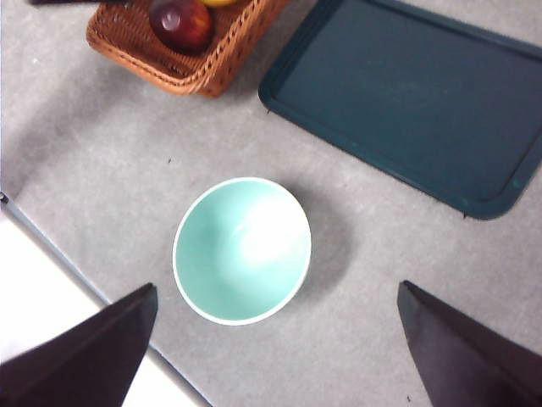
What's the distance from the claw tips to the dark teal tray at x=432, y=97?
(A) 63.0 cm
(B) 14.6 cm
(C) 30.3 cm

(C) 30.3 cm

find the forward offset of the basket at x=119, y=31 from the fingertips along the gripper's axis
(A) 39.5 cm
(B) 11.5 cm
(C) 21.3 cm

(A) 39.5 cm

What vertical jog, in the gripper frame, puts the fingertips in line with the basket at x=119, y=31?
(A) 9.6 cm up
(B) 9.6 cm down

(A) 9.6 cm up

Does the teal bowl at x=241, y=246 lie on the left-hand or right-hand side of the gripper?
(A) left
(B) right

(A) left

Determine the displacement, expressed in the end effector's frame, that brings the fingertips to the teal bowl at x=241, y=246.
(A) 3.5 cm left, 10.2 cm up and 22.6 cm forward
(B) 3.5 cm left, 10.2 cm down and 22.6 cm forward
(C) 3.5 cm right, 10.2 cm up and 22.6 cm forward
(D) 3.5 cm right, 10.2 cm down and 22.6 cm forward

(B) 3.5 cm left, 10.2 cm down and 22.6 cm forward

